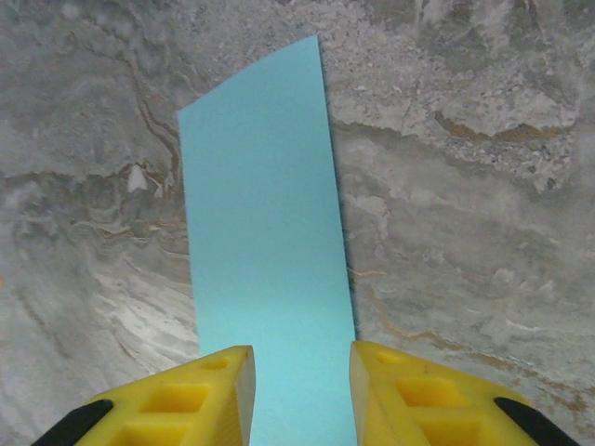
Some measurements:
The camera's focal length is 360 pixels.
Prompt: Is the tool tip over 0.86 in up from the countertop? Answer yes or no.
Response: Yes.

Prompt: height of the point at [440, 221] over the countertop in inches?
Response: 0.0

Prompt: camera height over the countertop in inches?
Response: 5.2

